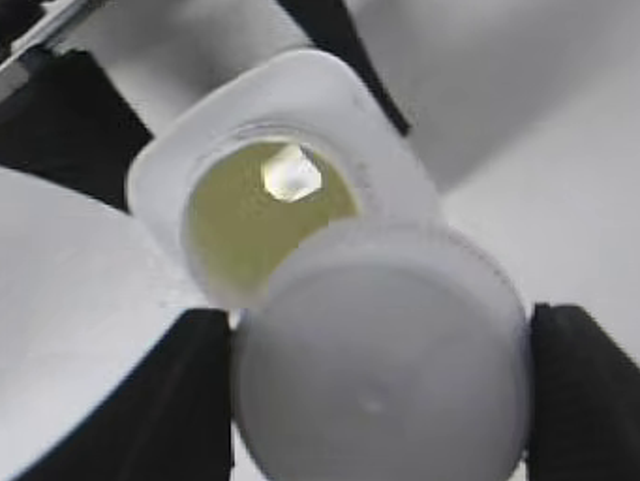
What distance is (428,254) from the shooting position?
11.5cm

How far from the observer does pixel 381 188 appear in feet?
0.633

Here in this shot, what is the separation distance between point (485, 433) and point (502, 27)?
191 millimetres

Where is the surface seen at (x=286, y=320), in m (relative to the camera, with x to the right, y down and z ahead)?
(-0.004, 0.010, 0.116)

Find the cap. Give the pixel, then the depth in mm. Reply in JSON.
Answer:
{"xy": [380, 404], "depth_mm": 114}

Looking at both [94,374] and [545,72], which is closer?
[545,72]

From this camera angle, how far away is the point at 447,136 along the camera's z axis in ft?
0.939

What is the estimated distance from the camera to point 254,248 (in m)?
0.177

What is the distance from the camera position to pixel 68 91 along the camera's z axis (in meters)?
0.217

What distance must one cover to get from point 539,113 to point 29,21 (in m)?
0.149

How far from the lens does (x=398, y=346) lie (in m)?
0.112

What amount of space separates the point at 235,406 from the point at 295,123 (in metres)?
0.089

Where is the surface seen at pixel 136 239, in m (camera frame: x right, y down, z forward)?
(-0.060, -0.001, 0.309)

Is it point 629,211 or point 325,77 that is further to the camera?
point 629,211

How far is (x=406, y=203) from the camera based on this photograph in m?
0.197

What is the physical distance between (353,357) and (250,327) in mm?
14

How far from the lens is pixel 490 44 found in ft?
0.917
